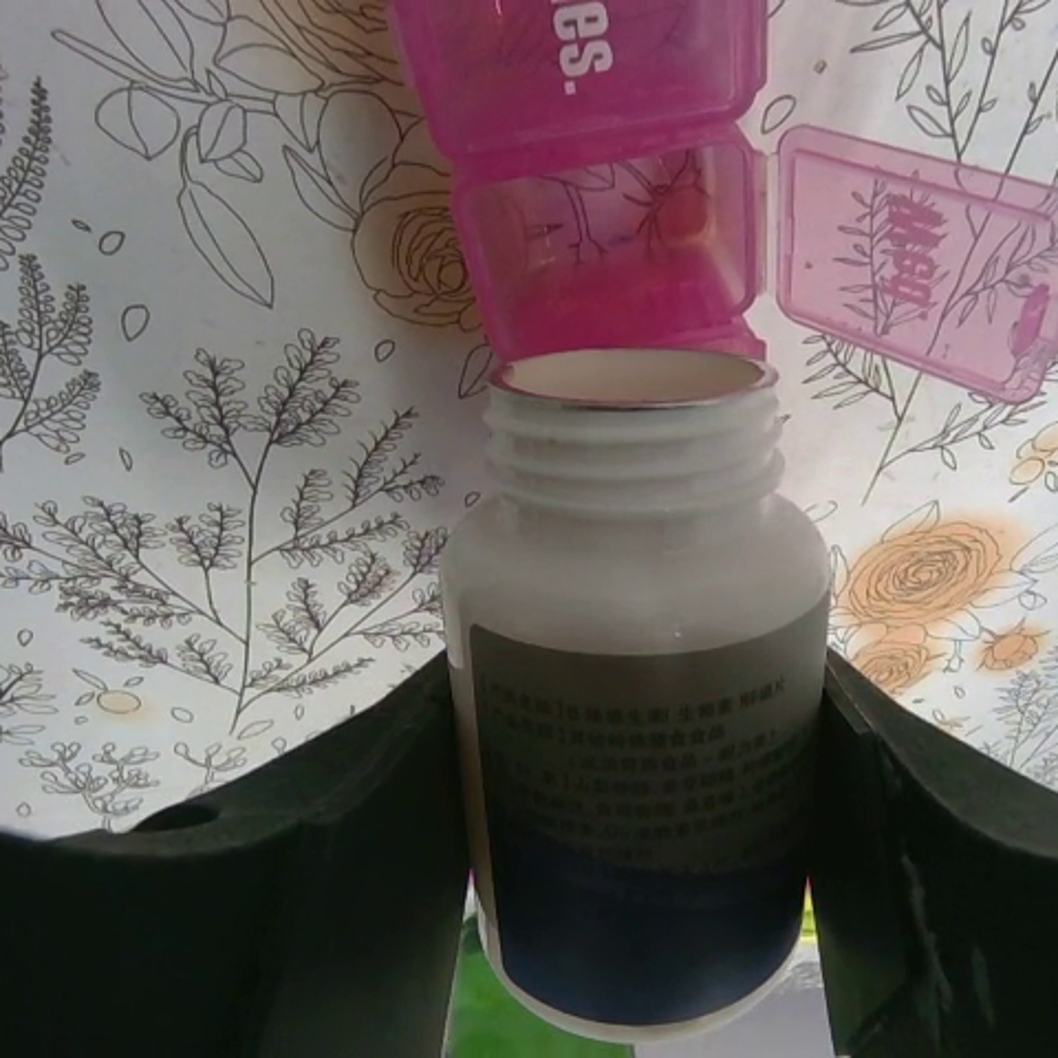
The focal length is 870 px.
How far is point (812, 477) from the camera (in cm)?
18.3
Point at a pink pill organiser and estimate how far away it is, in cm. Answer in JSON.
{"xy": [613, 214], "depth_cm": 13.1}
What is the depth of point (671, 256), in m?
0.13
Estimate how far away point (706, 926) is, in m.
0.11
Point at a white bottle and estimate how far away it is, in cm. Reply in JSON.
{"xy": [638, 585], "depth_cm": 9.2}
